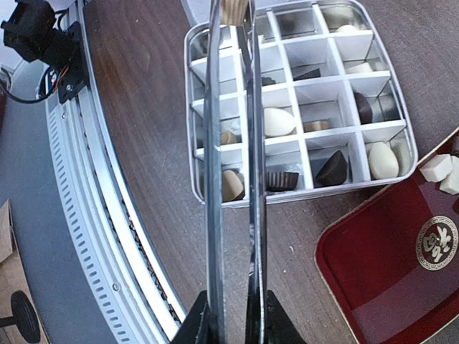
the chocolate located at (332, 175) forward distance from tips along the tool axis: 11cm
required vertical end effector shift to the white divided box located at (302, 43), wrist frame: up: 11cm
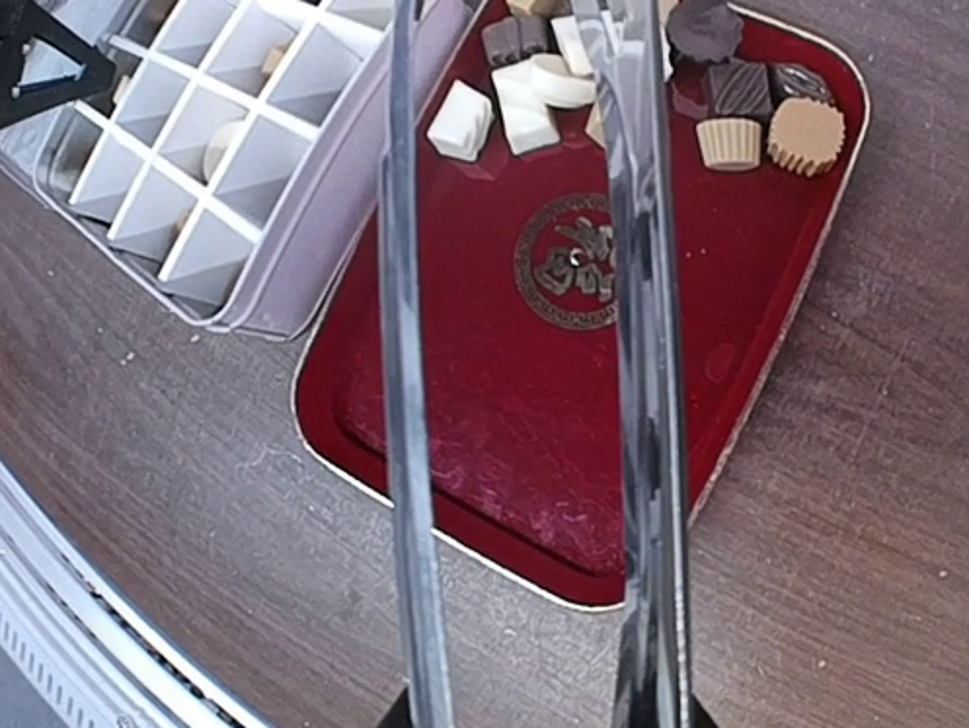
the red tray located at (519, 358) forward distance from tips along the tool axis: 18cm
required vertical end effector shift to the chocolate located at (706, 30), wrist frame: up: 11cm
